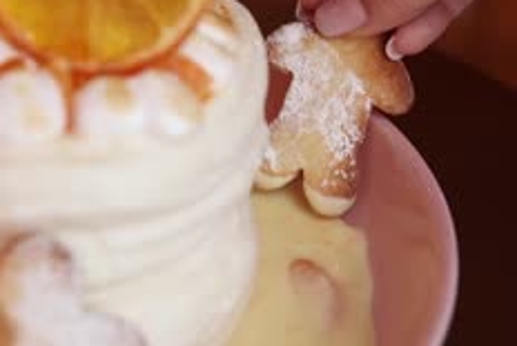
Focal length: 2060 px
[request] Along the viewing direction, how far away is the marshmallow piece at <134, 106>?
[reply] Looking through the camera, the marshmallow piece at <134, 106> is about 0.521 meters away.
[request] Please, the length of the marshmallow piece at <134, 106>?
[reply] In the real world, the longest dimension of the marshmallow piece at <134, 106> is about 0.032 meters.
